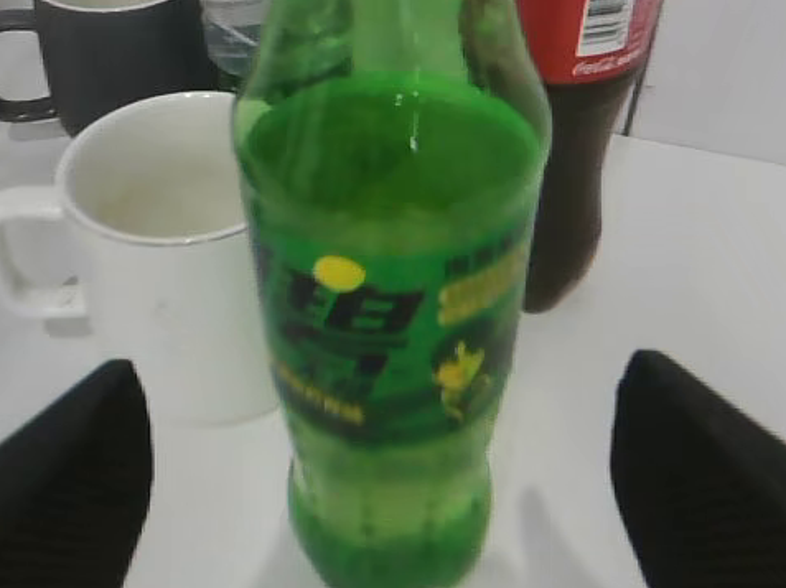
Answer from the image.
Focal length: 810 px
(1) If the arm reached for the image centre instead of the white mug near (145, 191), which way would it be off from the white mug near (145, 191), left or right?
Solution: Right
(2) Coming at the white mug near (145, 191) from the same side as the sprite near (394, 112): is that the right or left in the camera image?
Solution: Right
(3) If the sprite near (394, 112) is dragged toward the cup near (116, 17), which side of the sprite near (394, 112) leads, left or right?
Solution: Left
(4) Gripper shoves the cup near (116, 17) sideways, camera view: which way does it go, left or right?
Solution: Left
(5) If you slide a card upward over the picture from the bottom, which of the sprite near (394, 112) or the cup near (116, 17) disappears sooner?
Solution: The sprite
